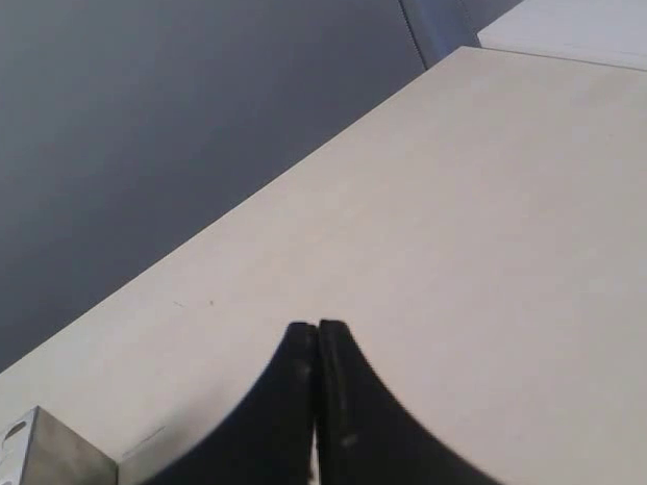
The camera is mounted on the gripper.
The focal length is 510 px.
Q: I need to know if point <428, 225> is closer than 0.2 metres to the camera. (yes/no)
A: No.
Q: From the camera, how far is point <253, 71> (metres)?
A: 0.859
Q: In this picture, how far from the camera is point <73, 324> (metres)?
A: 0.675
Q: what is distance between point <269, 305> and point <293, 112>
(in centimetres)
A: 52.7
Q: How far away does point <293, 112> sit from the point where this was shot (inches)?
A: 36.1
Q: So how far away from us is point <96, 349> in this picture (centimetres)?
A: 59.1
